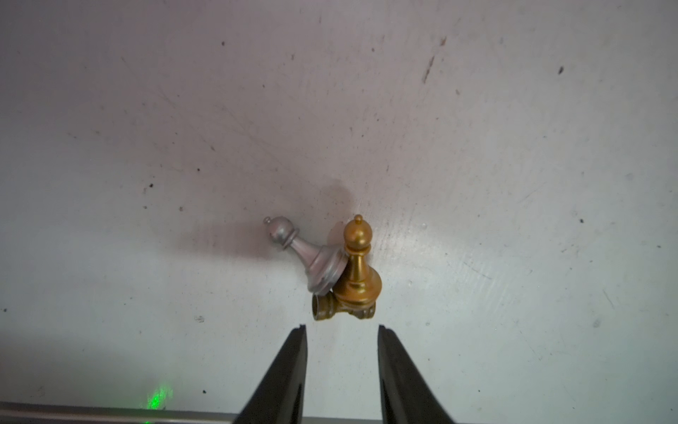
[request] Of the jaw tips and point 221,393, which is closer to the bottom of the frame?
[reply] point 221,393
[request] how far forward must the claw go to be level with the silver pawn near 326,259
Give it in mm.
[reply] approx. 24 mm
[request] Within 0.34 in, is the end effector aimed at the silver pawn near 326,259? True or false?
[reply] false
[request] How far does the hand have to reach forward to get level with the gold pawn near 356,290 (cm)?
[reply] approx. 2 cm
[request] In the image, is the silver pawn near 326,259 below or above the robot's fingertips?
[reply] above
